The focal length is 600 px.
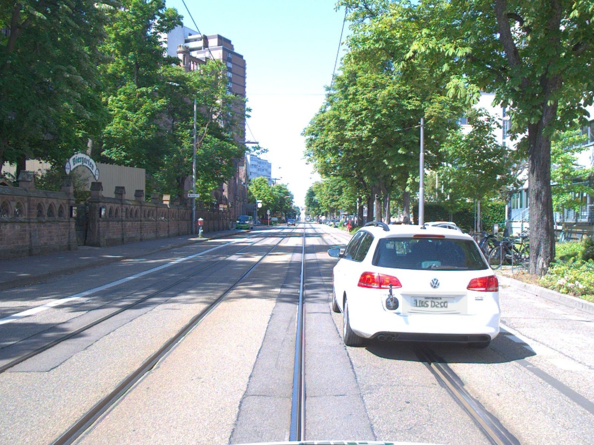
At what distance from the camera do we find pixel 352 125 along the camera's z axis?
3555 centimetres

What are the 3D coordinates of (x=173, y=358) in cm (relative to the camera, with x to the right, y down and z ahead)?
(-135, 142, 663)

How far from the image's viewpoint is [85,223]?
2892 centimetres

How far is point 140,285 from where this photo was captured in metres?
14.0

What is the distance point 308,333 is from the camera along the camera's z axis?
27.0 feet

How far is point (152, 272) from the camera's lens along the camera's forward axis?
1736 cm

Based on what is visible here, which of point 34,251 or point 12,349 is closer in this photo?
point 12,349

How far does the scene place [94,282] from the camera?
14.9 metres

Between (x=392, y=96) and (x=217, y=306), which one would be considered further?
(x=392, y=96)

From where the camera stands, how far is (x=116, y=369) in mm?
6243

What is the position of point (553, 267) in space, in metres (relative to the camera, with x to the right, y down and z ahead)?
(6.48, 1.09, 14.98)

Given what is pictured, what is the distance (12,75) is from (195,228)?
30703 mm

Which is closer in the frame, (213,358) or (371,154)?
(213,358)

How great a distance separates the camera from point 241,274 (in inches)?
647

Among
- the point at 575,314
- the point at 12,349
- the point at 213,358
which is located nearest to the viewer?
the point at 213,358

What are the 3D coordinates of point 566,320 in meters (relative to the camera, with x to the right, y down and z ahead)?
(4.31, 1.50, 9.49)

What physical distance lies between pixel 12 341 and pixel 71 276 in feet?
33.3

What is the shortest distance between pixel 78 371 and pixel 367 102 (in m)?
34.1

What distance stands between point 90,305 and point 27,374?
4695 mm

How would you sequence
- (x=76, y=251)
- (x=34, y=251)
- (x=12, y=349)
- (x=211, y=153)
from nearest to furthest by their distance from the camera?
(x=12, y=349) → (x=34, y=251) → (x=76, y=251) → (x=211, y=153)

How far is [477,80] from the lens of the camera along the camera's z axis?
53.6ft

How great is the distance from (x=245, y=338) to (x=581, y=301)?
724 cm

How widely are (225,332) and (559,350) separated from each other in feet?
13.9
